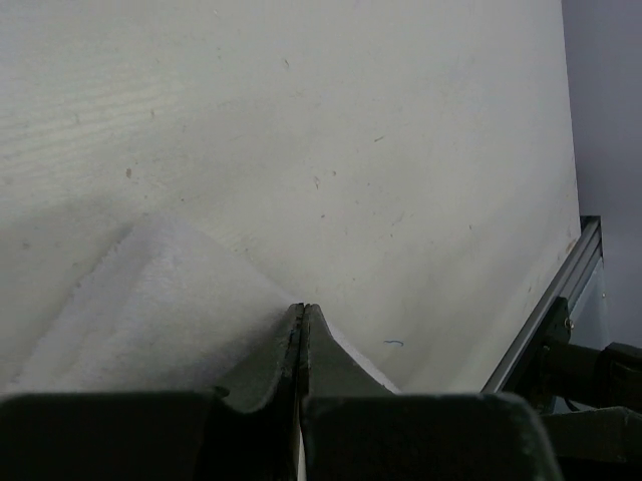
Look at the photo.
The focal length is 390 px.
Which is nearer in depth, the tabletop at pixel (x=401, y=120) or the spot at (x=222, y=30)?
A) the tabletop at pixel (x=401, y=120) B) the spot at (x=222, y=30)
B
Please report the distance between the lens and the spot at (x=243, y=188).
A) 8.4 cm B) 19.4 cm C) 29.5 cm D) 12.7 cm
B
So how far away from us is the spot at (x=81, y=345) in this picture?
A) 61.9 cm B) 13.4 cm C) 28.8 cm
B
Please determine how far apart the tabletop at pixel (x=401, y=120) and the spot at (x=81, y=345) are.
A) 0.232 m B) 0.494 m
A
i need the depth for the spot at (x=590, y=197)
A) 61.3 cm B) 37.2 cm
A
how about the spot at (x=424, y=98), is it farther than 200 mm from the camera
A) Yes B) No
A
